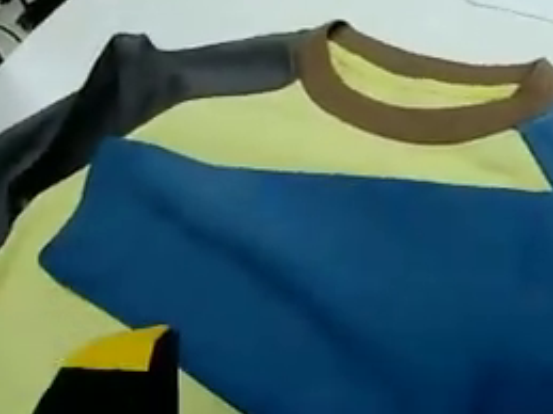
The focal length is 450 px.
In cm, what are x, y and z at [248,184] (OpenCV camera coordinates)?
(-1.3, -1.0, 20.7)

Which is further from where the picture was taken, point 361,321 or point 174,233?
point 174,233

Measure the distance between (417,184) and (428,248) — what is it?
1.17 inches

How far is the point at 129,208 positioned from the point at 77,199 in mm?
43

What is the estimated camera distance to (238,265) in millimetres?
188

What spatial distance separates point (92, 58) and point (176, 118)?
166mm

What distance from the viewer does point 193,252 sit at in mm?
200

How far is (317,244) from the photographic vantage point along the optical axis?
0.586ft

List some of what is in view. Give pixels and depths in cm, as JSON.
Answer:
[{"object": "blue sleeve", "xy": [419, 310], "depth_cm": 15.2}, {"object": "brown collar", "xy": [423, 97], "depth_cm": 20.1}]

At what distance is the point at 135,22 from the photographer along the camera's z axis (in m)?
0.359

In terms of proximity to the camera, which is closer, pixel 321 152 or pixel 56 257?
pixel 321 152

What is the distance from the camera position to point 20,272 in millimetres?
232

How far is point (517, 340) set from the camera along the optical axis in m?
0.133

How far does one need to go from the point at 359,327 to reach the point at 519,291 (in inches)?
2.32

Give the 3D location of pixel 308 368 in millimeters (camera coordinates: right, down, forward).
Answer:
(9, 59, 157)

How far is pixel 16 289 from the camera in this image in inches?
8.95

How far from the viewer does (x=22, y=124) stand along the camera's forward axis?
302mm
